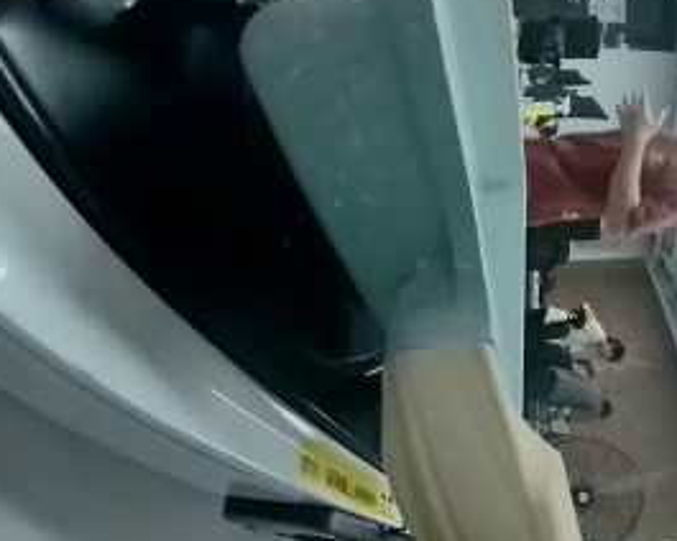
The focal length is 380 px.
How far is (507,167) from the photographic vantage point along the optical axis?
0.246m

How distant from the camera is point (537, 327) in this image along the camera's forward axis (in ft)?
8.563

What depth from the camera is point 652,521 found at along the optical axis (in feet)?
6.218

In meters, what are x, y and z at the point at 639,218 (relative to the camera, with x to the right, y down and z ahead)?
(0.709, -0.169, 0.762)

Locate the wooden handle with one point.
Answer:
[494,537]

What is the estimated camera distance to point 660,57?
3159mm

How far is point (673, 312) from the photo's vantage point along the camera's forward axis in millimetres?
3295

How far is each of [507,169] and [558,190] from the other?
842 mm

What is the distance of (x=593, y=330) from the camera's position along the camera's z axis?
96.14 inches

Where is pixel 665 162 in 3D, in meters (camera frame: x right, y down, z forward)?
(0.802, -0.342, 0.771)

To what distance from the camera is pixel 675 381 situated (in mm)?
2713

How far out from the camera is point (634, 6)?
3.098m
